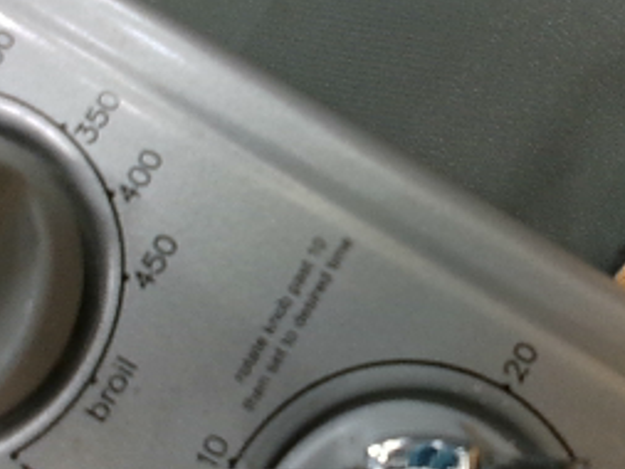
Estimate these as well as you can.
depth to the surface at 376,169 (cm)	8.5
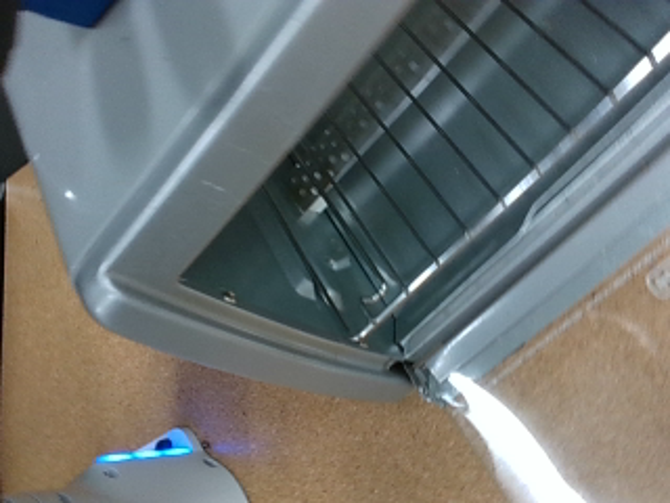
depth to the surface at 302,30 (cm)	17.9
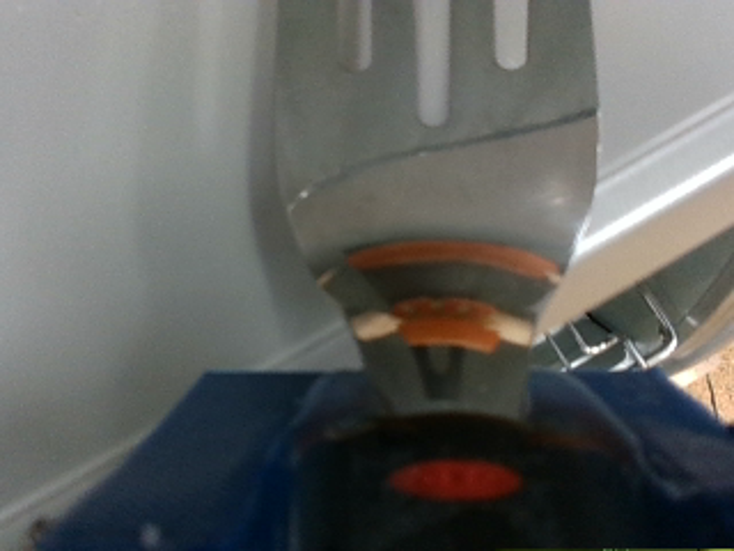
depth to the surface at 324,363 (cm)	11.2
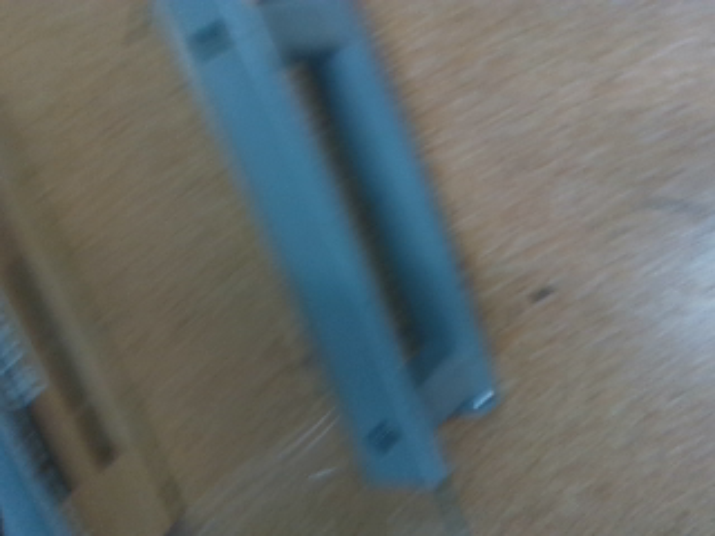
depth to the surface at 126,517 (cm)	29.3
